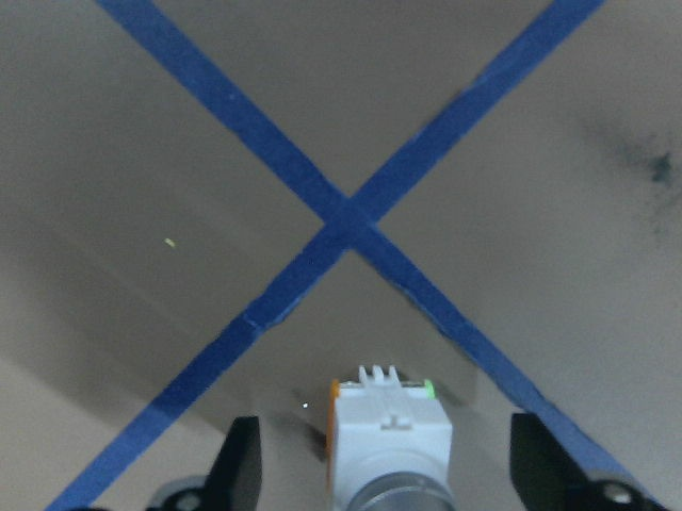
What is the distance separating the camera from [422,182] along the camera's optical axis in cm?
14.7

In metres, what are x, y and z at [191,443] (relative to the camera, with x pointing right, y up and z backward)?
(-0.050, -0.061, -0.158)

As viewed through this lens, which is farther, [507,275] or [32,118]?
[507,275]

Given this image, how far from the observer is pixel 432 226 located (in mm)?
150

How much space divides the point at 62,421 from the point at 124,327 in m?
0.037

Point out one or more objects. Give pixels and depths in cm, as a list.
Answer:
- button (390, 441): 13.1 cm

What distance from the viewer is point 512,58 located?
141mm

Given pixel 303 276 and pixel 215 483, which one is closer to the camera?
pixel 215 483

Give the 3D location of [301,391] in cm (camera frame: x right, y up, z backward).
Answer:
(-1.5, -4.5, -15.8)

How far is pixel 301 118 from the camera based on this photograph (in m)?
0.139

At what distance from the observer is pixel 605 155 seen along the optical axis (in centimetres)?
15.1

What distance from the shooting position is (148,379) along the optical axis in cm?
15.2

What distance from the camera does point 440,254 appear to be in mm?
153

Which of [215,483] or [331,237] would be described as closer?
[215,483]

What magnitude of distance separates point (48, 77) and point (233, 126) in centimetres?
4.9

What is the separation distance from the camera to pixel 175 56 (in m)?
0.132

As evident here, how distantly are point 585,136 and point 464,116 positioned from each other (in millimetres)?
39

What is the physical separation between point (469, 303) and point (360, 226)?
44mm
